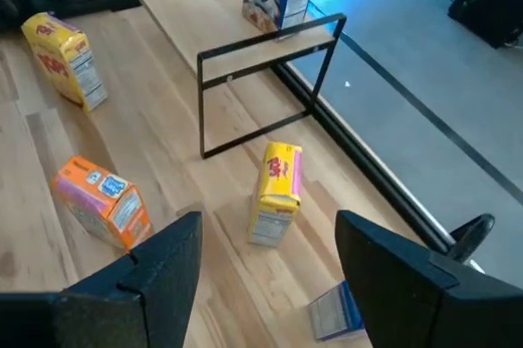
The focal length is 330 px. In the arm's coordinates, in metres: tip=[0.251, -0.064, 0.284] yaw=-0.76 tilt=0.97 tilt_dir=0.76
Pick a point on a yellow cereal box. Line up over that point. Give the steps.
Yellow cereal box: at (58, 41)
Going straight down, the gripper lands at: (231, 341)
Error right in the picture ≈ -0.231 m
Error up in the picture ≈ 0.317 m
Picture right, in the arm's axes = (cos(yaw), sin(yaw)) = (cos(-0.76), sin(-0.76)) = (0.725, -0.689)
Picture up, in the arm's axes = (-sin(yaw), cos(yaw)) = (0.689, 0.725)
Move = error right × picture right + error up × picture up = -0.231 × (0.725, -0.689) + 0.317 × (0.689, 0.725) = (0.051, 0.389) m
Goal = tip + move = (0.251, -0.064) + (0.051, 0.389) = (0.302, 0.325) m
Length of the move = √(0.051² + 0.389²) = 0.392 m
Already lined up (within 0.02 m)? 0.392 ≥ 0.02, so no
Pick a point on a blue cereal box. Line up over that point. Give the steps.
Blue cereal box: at (274, 5)
Going straight down, the gripper lands at: (231, 341)
Error right in the picture ≈ 0.035 m
Error up in the picture ≈ 0.329 m
Picture right, in the arm's axes = (cos(yaw), sin(yaw)) = (cos(-0.76), sin(-0.76)) = (0.725, -0.689)
Picture up, in the arm's axes = (-sin(yaw), cos(yaw)) = (0.689, 0.725)
Move = error right × picture right + error up × picture up = 0.035 × (0.725, -0.689) + 0.329 × (0.689, 0.725) = (0.252, 0.214) m
Goal = tip + move = (0.251, -0.064) + (0.252, 0.214) = (0.503, 0.150) m
Length of the move = √(0.252² + 0.214²) = 0.331 m
Already lined up (within 0.02 m)? 0.331 ≥ 0.02, so no
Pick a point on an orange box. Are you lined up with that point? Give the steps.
Orange box: at (100, 197)
Going straight down, the gripper lands at: (231, 341)
Error right in the picture ≈ -0.129 m
Error up in the picture ≈ 0.102 m
Picture right, in the arm's axes = (cos(yaw), sin(yaw)) = (cos(-0.76), sin(-0.76)) = (0.725, -0.689)
Picture up, in the arm's axes = (-sin(yaw), cos(yaw)) = (0.689, 0.725)
Move = error right × picture right + error up × picture up = -0.129 × (0.725, -0.689) + 0.102 × (0.689, 0.725) = (-0.023, 0.163) m
Goal = tip + move = (0.251, -0.064) + (-0.023, 0.163) = (0.228, 0.099) m
Length of the move = √((-0.023)² + 0.163²) = 0.165 m
Lined up (within 0.02 m)? 0.165 ≥ 0.02, so no
